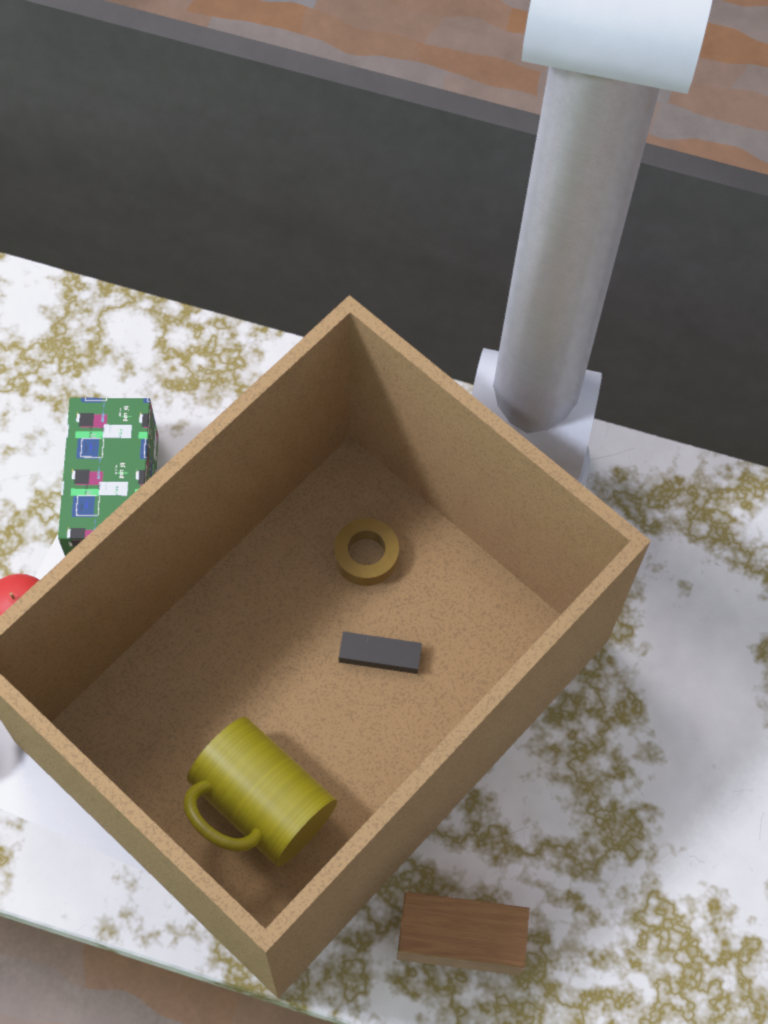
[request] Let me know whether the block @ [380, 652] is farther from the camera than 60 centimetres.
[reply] Yes
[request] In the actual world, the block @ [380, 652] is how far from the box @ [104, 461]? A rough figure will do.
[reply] 28 centimetres
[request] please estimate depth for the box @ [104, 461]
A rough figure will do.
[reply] 141 centimetres
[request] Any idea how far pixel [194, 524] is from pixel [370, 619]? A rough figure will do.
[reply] 18 centimetres
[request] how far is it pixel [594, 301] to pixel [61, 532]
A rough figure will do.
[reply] 48 centimetres
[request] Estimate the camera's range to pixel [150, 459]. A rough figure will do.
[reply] 144 centimetres
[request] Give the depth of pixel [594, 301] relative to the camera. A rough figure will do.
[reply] 121 centimetres
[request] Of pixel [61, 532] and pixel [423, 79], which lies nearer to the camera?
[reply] Pixel [61, 532]
